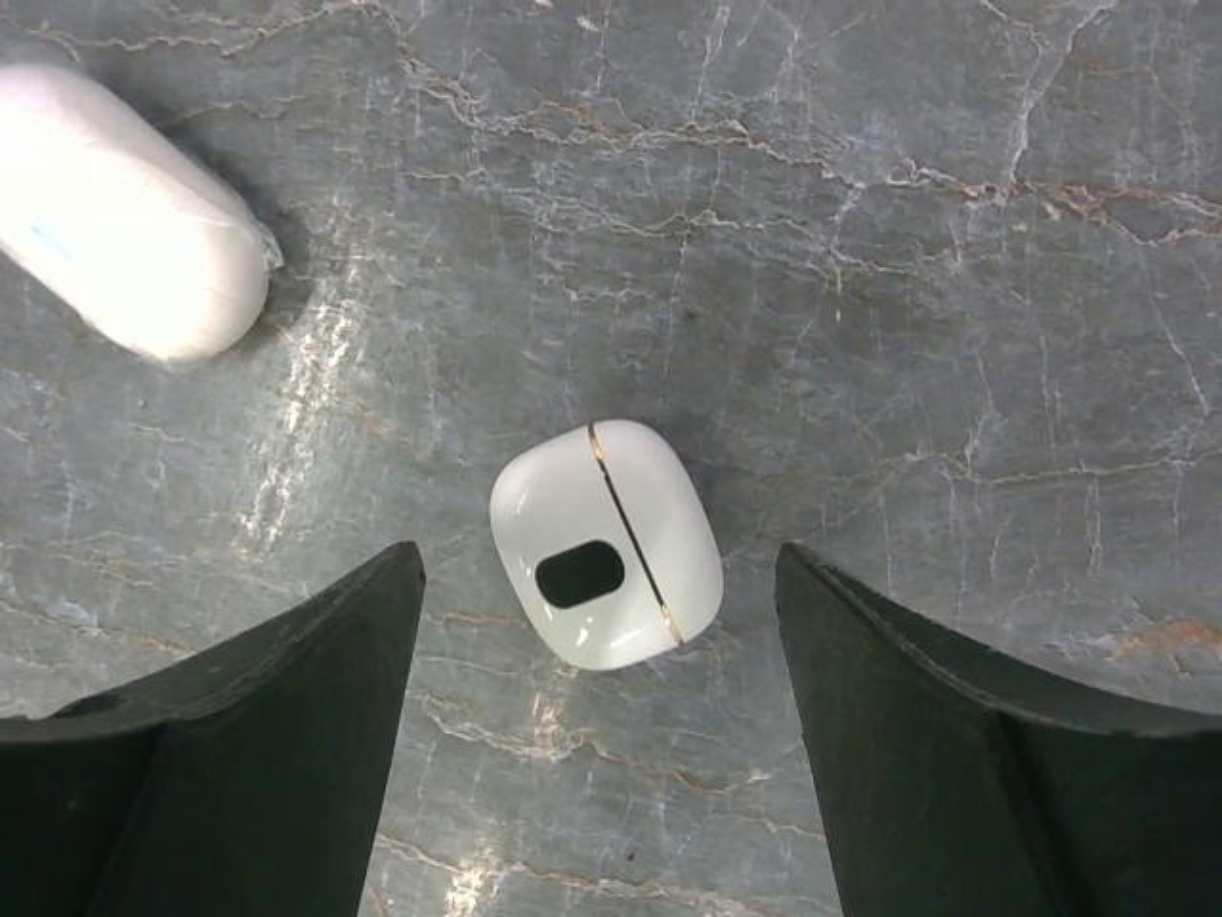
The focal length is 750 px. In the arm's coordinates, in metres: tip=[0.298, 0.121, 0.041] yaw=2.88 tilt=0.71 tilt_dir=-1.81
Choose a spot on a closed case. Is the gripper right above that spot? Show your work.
Closed case: at (608, 545)
Spot straight below the gripper: (599, 554)
Offset right in the picture ≈ 0.001 m
Offset up in the picture ≈ 0.002 m
Picture right, in the arm's axes = (cos(yaw), sin(yaw)) = (cos(2.88), sin(2.88)) = (-0.966, 0.259)
Picture up, in the arm's axes = (-sin(yaw), cos(yaw)) = (-0.259, -0.966)
Move = offset right × picture right + offset up × picture up = 0.001 × (-0.966, 0.259) + 0.002 × (-0.259, -0.966) = (-0.001, -0.002) m
Target = tip + move = (0.298, 0.121) + (-0.001, -0.002) = (0.297, 0.119) m
Length of the move = √((-0.001)² + (-0.002)²) = 0.002 m
Lined up (within 0.02 m)? 0.002 < 0.02, so yes
